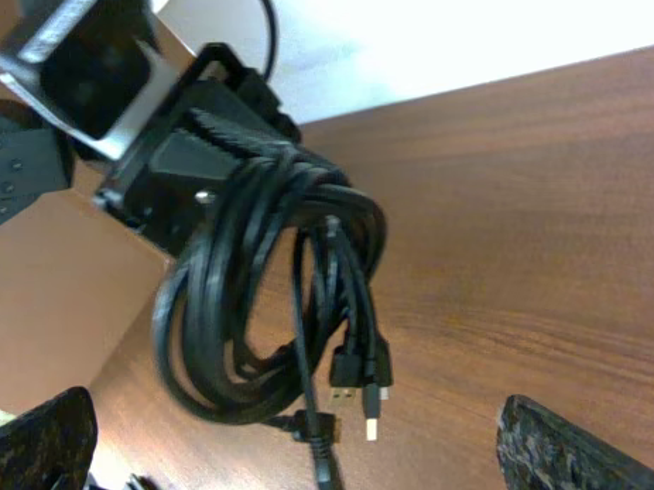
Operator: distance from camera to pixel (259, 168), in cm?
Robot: 16.2 centimetres, roughly.
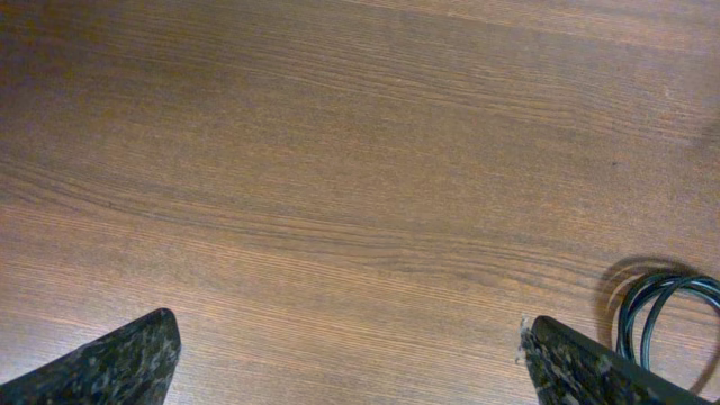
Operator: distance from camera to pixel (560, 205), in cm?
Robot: 35.4 centimetres, roughly.
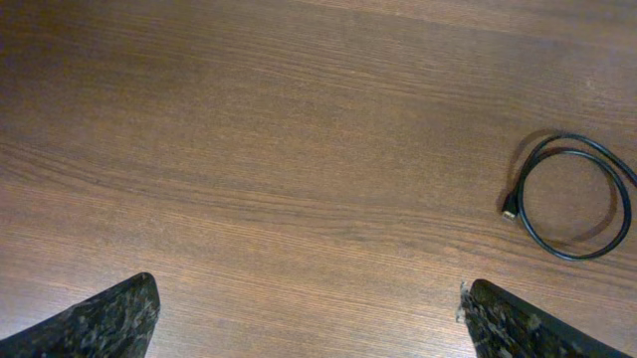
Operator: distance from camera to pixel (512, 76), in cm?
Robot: 38.2 centimetres, roughly.
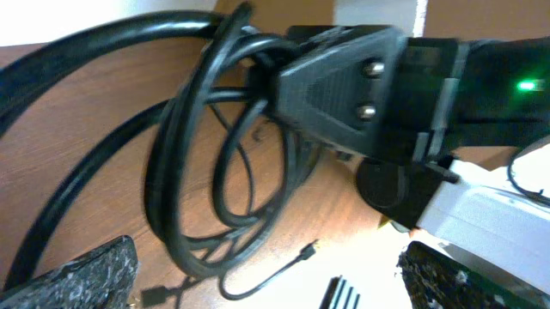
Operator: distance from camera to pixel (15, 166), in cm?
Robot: 39.7 centimetres, roughly.
